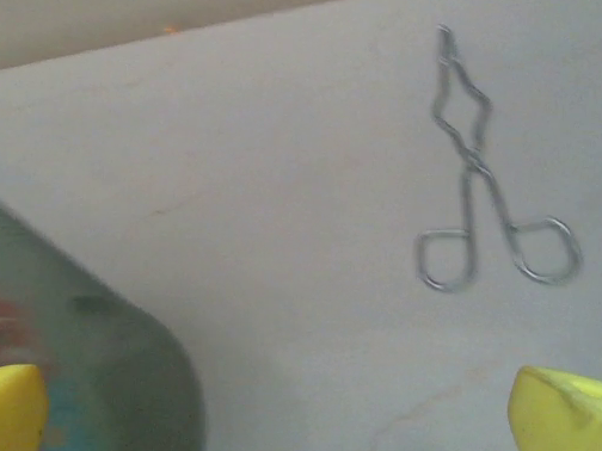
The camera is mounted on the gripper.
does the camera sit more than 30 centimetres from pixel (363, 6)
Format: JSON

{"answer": true}

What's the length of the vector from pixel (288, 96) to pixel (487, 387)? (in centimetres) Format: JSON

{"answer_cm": 29.5}

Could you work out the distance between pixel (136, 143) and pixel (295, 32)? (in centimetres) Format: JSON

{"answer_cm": 19.7}

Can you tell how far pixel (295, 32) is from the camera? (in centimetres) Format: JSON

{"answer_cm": 47.8}

